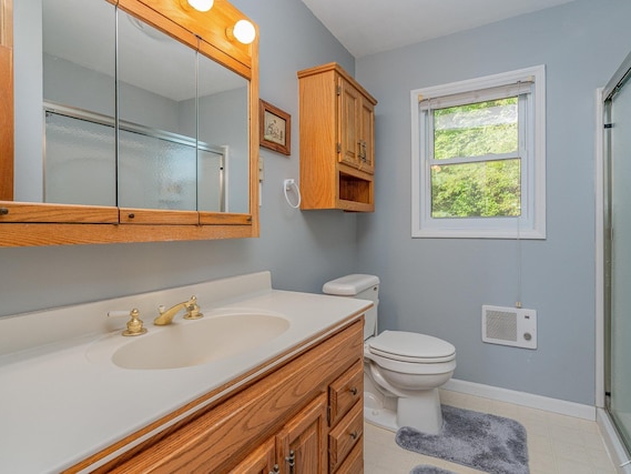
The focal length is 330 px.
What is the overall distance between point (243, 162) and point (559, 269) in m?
1.86

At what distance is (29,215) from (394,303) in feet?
6.84

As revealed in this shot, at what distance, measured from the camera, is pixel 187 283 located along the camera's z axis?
1.25 meters

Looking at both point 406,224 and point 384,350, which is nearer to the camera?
point 384,350

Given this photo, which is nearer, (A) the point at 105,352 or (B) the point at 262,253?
(A) the point at 105,352

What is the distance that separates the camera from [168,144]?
111 centimetres

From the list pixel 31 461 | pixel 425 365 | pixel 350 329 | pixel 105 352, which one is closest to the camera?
pixel 31 461

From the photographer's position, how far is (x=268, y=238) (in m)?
1.66

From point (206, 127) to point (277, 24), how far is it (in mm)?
852

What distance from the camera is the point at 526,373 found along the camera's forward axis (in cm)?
197

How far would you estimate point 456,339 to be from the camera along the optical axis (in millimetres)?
2174

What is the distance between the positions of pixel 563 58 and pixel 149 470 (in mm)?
2566

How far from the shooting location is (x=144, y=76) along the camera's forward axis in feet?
3.41

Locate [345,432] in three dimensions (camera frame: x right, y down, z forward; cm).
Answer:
(10, 67, 114)

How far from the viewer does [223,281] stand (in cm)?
135

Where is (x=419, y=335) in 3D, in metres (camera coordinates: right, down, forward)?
(0.61, 0.57, 1.92)

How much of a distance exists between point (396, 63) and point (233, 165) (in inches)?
65.8

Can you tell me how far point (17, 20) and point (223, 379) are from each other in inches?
35.6

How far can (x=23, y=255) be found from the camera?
842 millimetres

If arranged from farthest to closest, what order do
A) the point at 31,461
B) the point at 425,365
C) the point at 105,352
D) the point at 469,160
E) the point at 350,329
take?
the point at 469,160 > the point at 425,365 > the point at 350,329 > the point at 105,352 > the point at 31,461

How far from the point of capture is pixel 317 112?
181 centimetres

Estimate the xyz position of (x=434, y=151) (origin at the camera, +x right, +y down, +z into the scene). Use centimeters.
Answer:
(84, -60, 231)
